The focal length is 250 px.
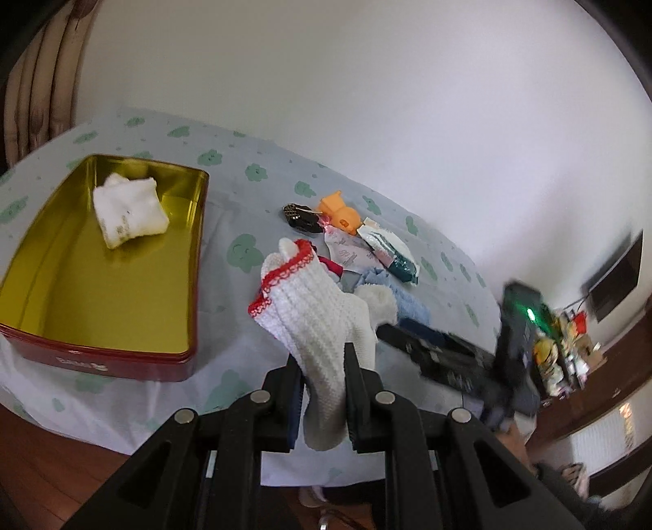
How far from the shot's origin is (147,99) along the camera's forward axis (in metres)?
0.40

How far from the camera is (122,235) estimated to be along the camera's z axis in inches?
7.40

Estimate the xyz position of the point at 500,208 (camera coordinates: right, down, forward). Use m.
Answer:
(0.559, -0.223, 0.615)

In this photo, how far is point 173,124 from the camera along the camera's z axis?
411 mm

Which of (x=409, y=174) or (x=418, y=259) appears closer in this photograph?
(x=418, y=259)

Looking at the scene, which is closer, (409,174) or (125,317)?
(125,317)

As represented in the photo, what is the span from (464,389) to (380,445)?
0.13m

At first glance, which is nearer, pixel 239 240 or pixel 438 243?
pixel 239 240

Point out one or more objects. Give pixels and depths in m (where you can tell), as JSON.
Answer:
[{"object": "folded white cloth", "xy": [128, 209], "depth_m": 0.190}, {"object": "red tin", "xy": [102, 358]}]

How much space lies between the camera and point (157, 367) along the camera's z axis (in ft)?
0.43

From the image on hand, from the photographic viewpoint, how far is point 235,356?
0.20 m

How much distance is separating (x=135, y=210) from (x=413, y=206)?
25.65 inches

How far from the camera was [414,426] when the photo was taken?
6.0 centimetres

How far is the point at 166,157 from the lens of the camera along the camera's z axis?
0.33 meters

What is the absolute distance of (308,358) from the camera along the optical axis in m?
0.09

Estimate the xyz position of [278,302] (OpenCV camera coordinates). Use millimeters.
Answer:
(-16, 8, 91)

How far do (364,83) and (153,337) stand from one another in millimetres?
588

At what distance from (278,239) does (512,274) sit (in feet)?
3.23
